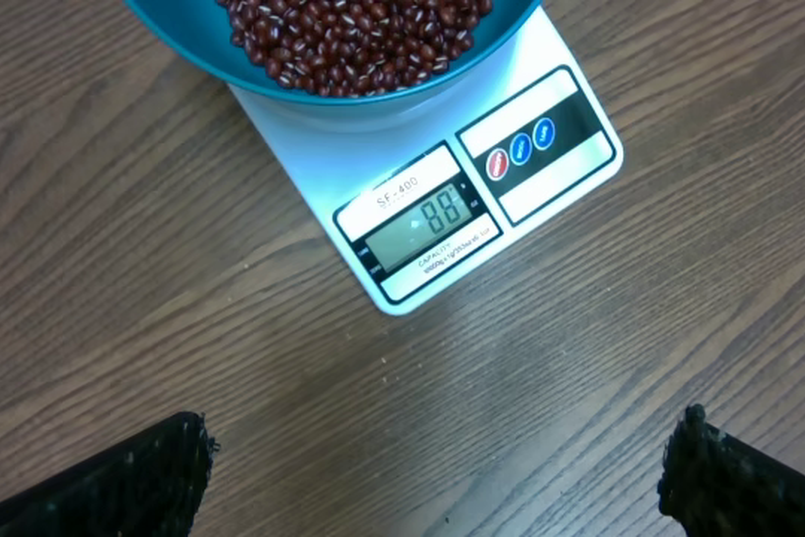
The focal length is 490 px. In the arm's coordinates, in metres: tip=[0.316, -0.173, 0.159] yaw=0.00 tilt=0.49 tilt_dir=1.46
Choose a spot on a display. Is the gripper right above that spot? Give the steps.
Display: pixel (433, 218)
Spot straight below the gripper: (424, 341)
Error right in the image ≈ 0.003 m
Error up in the image ≈ 0.064 m
Image right, in the arm's axes = (cos(yaw), sin(yaw)) = (cos(0.00), sin(0.00)) = (1.000, 0.000)
Image up, in the arm's axes = (-sin(yaw), cos(yaw)) = (0.000, 1.000)
Move = error right * image right + error up * image up = 0.003 * (1.000, 0.000) + 0.064 * (0.000, 1.000) = (0.003, 0.064) m
New position = tip + move = (0.316, -0.173) + (0.003, 0.064) = (0.319, -0.109) m
Distance to move = sqrt(0.003^2 + 0.064^2) = 0.064 m
Lined up (within 0.02 m)? 0.064 >= 0.02, so no
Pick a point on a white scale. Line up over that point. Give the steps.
White scale: pixel (433, 179)
Spot straight below the gripper: (424, 341)
Error right in the image ≈ 0.003 m
Error up in the image ≈ 0.083 m
Image right, in the arm's axes = (cos(yaw), sin(yaw)) = (cos(0.00), sin(0.00)) = (1.000, 0.000)
Image up, in the arm's axes = (-sin(yaw), cos(yaw)) = (0.000, 1.000)
Move = error right * image right + error up * image up = 0.003 * (1.000, 0.000) + 0.083 * (0.000, 1.000) = (0.003, 0.083) m
New position = tip + move = (0.316, -0.173) + (0.003, 0.083) = (0.319, -0.090) m
Distance to move = sqrt(0.003^2 + 0.083^2) = 0.083 m
Already lined up (within 0.02 m)? 0.083 >= 0.02, so no
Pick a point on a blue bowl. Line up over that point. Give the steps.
Blue bowl: pixel (194, 23)
Spot straight below the gripper: (424, 341)
Error right in the image ≈ -0.096 m
Error up in the image ≈ 0.135 m
Image right, in the arm's axes = (cos(yaw), sin(yaw)) = (cos(0.00), sin(0.00)) = (1.000, 0.000)
Image up, in the arm's axes = (-sin(yaw), cos(yaw)) = (0.000, 1.000)
Move = error right * image right + error up * image up = -0.096 * (1.000, 0.000) + 0.135 * (0.000, 1.000) = (-0.096, 0.135) m
New position = tip + move = (0.316, -0.173) + (-0.096, 0.135) = (0.220, -0.038) m
Distance to move = sqrt((-0.096)^2 + 0.135^2) = 0.166 m
Already lined up (within 0.02 m)? 0.166 >= 0.02, so no
